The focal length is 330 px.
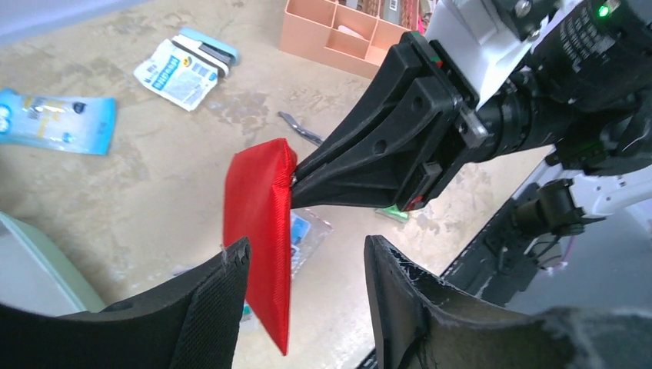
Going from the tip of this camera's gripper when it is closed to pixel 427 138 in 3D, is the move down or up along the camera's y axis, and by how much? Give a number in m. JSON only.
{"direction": "up", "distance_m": 0.051}

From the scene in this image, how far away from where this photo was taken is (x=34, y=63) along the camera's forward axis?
49.6cm

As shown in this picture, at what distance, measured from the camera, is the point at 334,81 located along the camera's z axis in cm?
63.9

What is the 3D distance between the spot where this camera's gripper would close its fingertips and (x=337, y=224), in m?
0.394

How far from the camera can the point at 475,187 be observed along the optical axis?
2.119 feet

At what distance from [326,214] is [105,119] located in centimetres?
36.3

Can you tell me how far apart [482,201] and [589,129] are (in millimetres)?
434

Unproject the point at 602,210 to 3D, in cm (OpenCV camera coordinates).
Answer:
(38.9, 3.2, 46.8)

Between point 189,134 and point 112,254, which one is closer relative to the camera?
point 112,254

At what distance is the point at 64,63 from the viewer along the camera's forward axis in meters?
0.508

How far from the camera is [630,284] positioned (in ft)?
2.142

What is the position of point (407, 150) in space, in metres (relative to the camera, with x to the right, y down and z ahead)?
(0.044, -0.022, 0.192)

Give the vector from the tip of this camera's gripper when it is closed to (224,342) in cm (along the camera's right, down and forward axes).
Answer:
(-2.6, 2.4, -4.4)

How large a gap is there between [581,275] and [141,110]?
0.841 meters

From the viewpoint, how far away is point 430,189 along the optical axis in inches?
8.46

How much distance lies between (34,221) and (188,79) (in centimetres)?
29.1

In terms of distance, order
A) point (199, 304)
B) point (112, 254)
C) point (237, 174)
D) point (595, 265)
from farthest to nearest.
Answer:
point (595, 265) → point (112, 254) → point (237, 174) → point (199, 304)

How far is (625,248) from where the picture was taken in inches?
26.95

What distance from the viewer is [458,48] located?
6.72 inches

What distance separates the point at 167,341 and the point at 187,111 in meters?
0.532

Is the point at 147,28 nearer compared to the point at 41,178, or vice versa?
the point at 41,178

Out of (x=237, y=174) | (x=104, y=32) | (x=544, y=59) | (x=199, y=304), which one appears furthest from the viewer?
(x=104, y=32)

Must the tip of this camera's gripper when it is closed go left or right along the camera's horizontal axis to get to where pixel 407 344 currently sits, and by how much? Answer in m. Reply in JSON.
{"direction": "right", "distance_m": 0.028}

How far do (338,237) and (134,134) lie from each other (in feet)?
1.152

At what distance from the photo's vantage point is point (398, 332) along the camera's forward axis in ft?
0.325

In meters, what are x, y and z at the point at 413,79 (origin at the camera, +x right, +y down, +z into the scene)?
(0.045, -0.059, 0.180)
